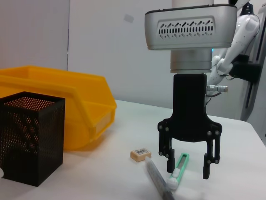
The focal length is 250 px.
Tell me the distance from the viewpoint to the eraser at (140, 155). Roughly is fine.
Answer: Depth: 446 mm.
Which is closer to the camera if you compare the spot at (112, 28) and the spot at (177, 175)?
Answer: The closer one is the spot at (177, 175).
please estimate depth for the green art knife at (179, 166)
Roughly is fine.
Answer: About 434 mm from the camera.
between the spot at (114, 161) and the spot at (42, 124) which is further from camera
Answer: The spot at (114, 161), I'd say.
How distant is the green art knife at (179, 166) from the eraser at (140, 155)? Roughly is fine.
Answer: It's about 68 mm.
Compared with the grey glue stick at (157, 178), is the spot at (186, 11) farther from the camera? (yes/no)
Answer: no
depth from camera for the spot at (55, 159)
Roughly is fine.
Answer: 386 mm, roughly.
